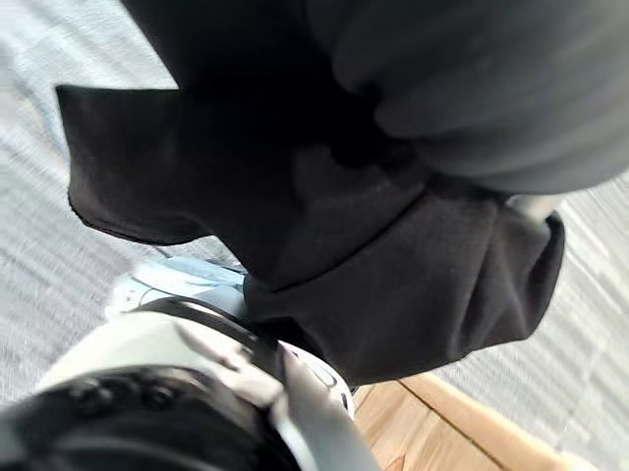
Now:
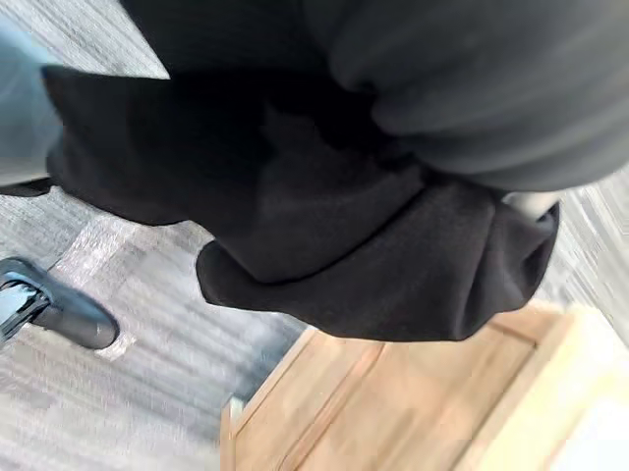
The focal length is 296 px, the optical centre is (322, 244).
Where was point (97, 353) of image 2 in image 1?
hidden
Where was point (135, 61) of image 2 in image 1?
hidden
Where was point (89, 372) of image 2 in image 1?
hidden
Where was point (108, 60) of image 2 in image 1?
hidden
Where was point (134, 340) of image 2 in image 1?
hidden
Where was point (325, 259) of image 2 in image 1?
on the gripper
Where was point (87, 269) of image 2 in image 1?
hidden
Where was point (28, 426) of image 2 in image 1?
out of view
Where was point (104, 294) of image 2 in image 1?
hidden
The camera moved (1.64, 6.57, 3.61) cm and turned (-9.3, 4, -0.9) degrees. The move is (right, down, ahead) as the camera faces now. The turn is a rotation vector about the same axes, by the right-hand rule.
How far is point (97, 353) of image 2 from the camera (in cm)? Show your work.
In image 1: hidden, so can't triangulate
Depth ≈ 57.9 cm
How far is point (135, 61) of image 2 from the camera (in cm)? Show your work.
In image 1: hidden, so can't triangulate
Depth ≈ 53.8 cm
